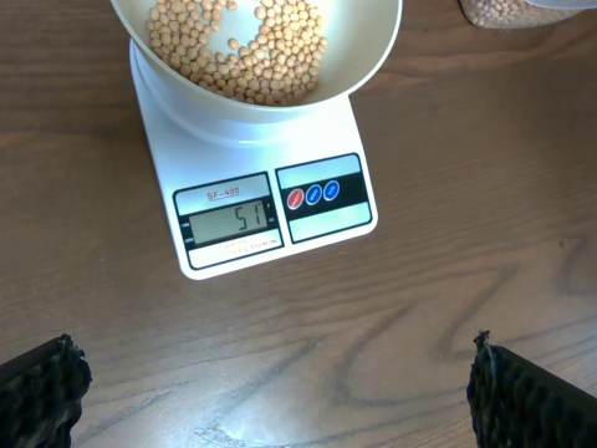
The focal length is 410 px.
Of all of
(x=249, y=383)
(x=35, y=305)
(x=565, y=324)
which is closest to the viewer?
(x=35, y=305)

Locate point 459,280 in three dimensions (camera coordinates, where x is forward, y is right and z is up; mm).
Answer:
(345, 135, -48)

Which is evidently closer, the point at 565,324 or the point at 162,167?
the point at 162,167

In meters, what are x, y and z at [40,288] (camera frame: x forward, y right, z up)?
(0.251, -0.166, -0.041)

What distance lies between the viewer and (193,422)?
0.268 meters

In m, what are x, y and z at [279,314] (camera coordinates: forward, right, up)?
(0.296, -0.015, -0.066)

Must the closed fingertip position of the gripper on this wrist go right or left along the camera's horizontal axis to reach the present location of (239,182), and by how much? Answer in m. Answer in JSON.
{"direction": "left", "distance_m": 0.036}

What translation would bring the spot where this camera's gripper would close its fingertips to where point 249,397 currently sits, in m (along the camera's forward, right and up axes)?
(0.187, -0.030, -0.088)

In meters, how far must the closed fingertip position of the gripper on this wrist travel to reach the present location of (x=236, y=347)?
0.200

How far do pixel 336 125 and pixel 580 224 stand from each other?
26.7cm

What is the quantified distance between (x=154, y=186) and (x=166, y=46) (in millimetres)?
92

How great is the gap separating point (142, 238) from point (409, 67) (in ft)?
0.879

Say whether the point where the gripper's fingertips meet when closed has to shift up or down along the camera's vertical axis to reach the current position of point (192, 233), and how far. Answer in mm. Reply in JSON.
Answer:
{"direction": "up", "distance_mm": 28}

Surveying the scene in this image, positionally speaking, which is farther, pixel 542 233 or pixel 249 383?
pixel 542 233

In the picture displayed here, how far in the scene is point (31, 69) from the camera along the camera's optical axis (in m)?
0.266

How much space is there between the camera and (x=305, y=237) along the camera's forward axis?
29.5 cm

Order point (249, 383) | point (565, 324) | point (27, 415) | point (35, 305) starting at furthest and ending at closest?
point (565, 324)
point (249, 383)
point (35, 305)
point (27, 415)

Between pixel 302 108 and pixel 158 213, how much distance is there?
132mm

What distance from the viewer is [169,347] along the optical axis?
0.270 m

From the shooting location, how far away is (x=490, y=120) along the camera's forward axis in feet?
1.243

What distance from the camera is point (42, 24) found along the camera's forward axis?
27.3 centimetres

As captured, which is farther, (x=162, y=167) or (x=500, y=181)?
(x=500, y=181)

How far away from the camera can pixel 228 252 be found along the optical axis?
10.85 inches

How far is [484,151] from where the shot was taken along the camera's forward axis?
0.372 metres

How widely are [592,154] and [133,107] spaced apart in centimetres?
43.0

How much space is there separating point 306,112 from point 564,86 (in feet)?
1.096

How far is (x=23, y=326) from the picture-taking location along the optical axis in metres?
0.245
